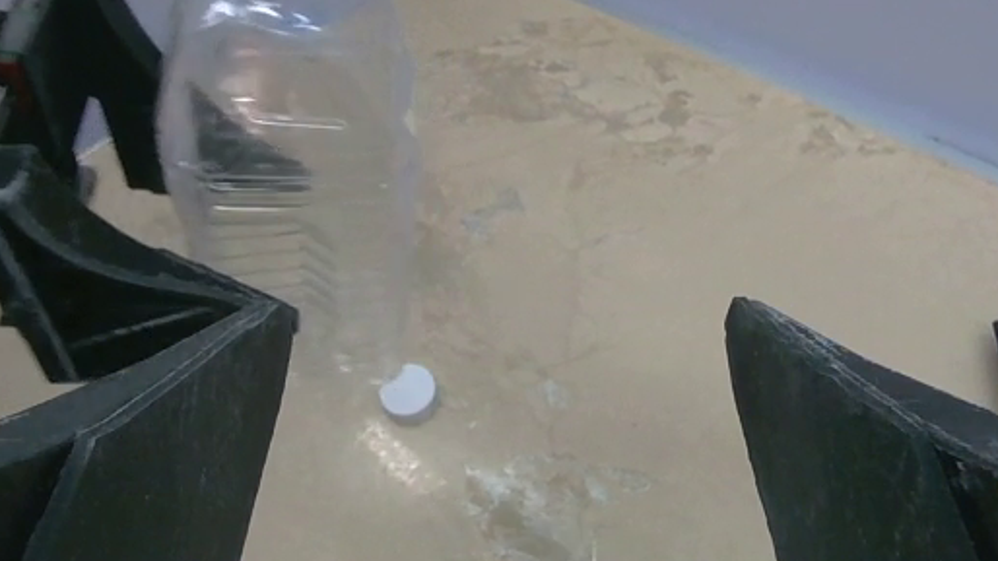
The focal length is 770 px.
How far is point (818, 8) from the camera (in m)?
0.65
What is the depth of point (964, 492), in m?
0.07
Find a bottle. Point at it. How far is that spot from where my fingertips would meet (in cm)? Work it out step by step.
Where the fingertips would meet: pixel (503, 317), depth ≈ 14.9 cm
Bottle: pixel (286, 131), depth ≈ 22.4 cm
Forward = object depth − fingertip depth = 22.4 − 14.9 = 7.5 cm
Right of the fingertips ≈ -6.4 cm
Down from the fingertips ≈ -4.6 cm
Total distance = √(forward² + right² + down²) = √(7.5² + (-6.4)² + (-4.6)²) = 10.9 cm
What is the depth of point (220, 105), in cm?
22.2
